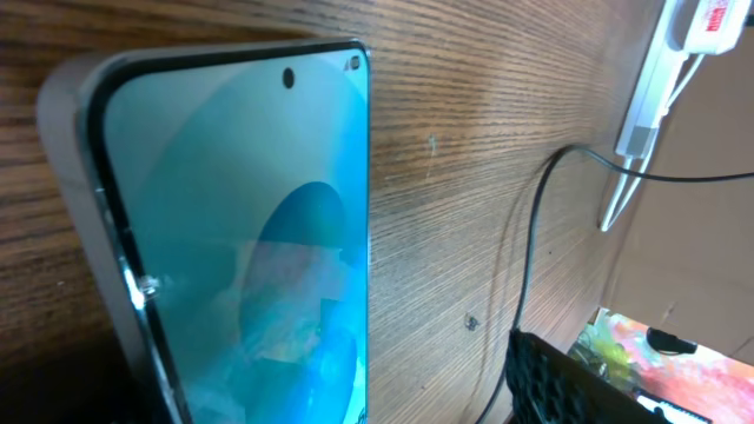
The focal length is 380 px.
Q1. How far do the fingertips need to slide left or right to match up with the phone near (205,139)? Reply in plain English.
A1. Probably 2.6 cm to the left.

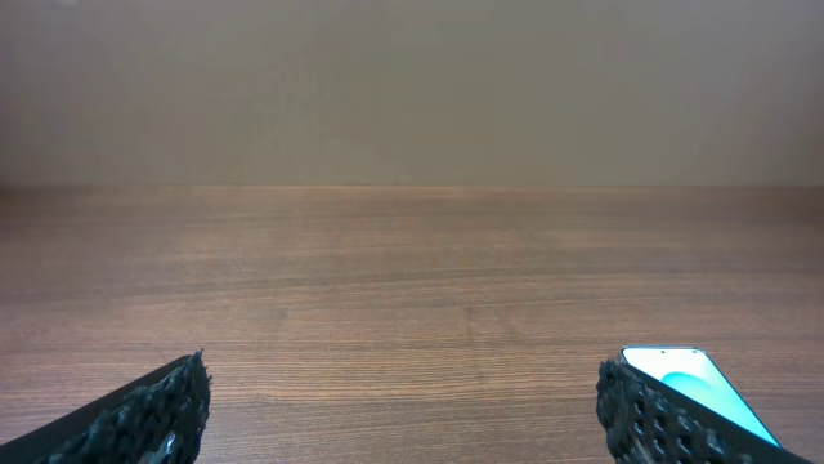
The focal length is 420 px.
Q2. How far do the fingertips need to slide left or right to match up with the phone near (683,366)? Reply in plain English.
A2. Probably 20.7 cm to the right.

